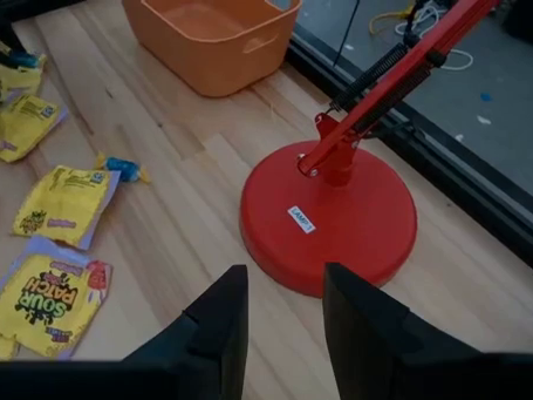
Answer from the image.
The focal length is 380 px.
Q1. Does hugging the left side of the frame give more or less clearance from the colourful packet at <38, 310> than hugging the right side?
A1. less

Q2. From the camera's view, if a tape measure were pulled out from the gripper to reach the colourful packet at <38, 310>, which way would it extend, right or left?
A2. left

